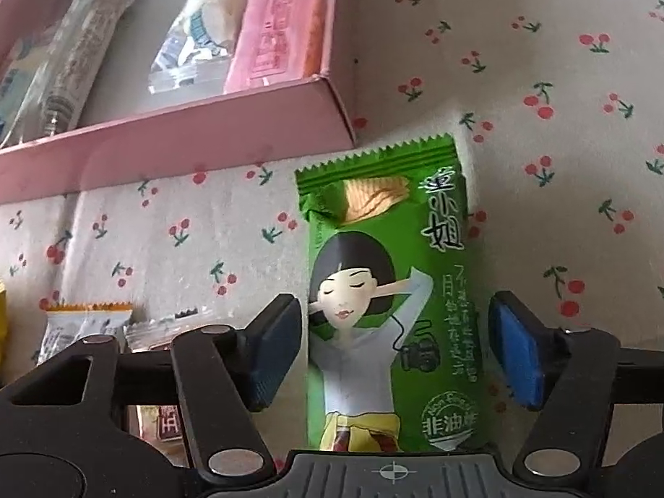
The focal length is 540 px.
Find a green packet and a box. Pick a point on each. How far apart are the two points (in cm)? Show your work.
Green packet: at (392, 382), depth ≈ 11.4 cm
Box: at (135, 134), depth ≈ 20.0 cm
Offset in the image plane ≈ 12.2 cm
Depth offset = 20.0 - 11.4 = 8.6 cm
Total distance = √(offset in the image plane² + depth offset²) = √(12.2² + 8.6²) = 14.9 cm
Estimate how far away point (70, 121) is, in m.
0.245
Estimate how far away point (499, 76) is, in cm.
21.9
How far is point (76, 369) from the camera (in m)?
0.075
